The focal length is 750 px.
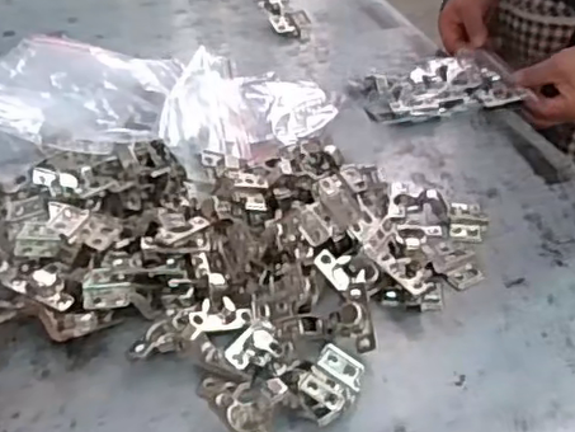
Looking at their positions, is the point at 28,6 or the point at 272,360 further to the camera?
the point at 28,6

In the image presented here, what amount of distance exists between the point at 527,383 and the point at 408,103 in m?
0.367

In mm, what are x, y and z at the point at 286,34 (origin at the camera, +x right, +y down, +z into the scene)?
(-2, -238, 970)

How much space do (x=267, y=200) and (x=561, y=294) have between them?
0.251 metres

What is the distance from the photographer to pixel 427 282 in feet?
1.910

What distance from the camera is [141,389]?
0.518 meters

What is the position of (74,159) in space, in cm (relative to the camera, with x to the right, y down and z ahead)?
(-19.7, -5.3, 69.7)

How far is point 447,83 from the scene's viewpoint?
0.809 metres

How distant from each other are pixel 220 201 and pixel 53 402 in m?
0.195

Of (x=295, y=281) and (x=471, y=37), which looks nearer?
(x=295, y=281)

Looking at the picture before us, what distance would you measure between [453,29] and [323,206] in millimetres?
425

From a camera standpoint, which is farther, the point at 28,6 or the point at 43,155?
the point at 28,6

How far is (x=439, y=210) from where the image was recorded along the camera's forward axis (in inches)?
25.15

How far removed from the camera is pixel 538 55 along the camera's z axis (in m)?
0.878

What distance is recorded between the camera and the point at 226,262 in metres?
0.581

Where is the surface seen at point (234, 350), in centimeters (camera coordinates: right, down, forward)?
(-3.5, 8.9, 50.2)

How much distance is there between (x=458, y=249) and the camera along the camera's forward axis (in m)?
0.617

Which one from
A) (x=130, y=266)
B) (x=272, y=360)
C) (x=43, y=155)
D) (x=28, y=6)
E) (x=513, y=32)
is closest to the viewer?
(x=272, y=360)

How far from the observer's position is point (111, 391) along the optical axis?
0.517 meters

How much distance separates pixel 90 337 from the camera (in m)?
0.557

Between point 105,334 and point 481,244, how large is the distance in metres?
0.307

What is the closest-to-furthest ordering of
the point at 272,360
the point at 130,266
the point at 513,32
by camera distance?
the point at 272,360, the point at 130,266, the point at 513,32

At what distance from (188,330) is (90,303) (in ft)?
0.241
